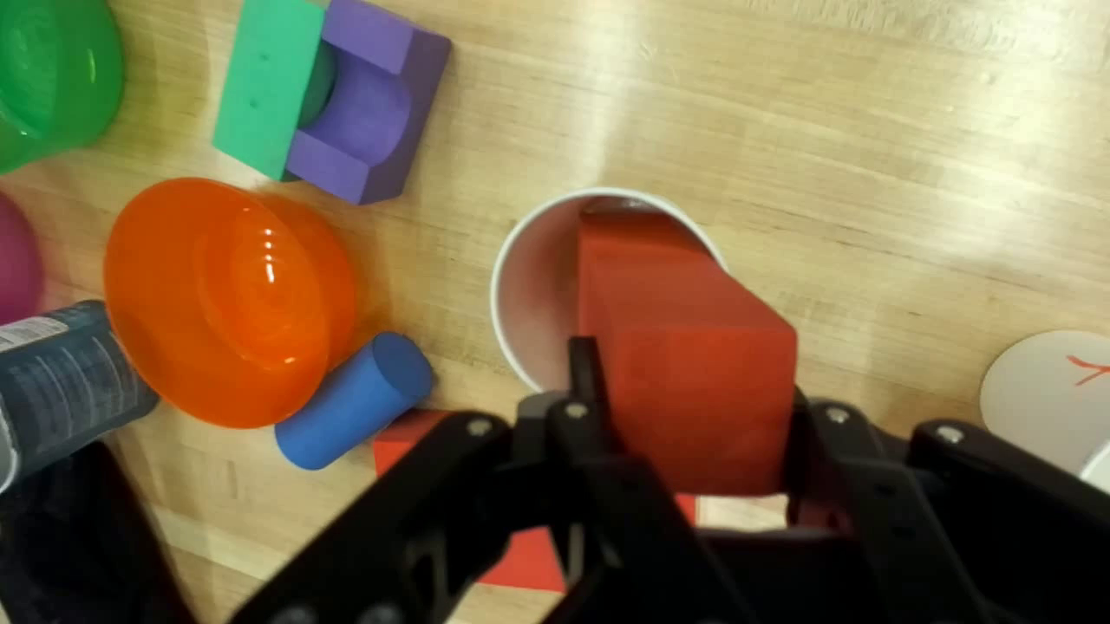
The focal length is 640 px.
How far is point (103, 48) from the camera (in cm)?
30.5
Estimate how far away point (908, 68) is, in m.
0.243
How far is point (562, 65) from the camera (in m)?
0.273
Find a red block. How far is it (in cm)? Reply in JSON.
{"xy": [695, 343], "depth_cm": 13.0}
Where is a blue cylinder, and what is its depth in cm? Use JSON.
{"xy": [379, 384], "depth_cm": 29.3}
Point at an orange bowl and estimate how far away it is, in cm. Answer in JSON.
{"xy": [229, 276], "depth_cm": 33.6}
